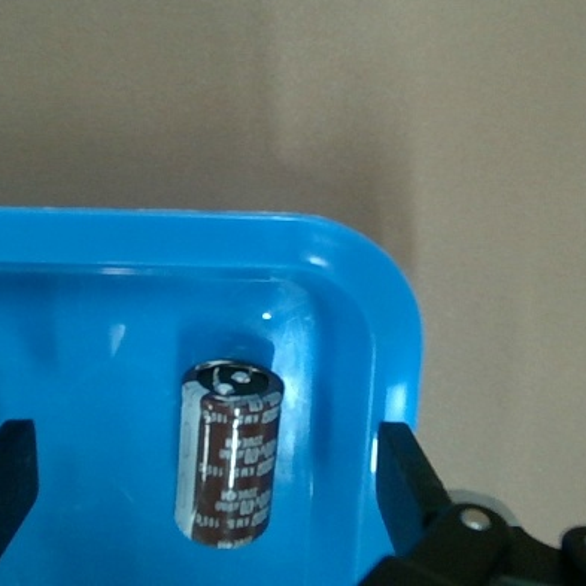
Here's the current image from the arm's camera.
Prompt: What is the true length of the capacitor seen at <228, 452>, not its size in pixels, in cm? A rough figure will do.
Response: 5 centimeters.

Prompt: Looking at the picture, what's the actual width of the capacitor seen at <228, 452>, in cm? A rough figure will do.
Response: 3 centimeters.

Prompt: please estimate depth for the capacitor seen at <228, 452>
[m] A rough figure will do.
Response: 0.16 meters.

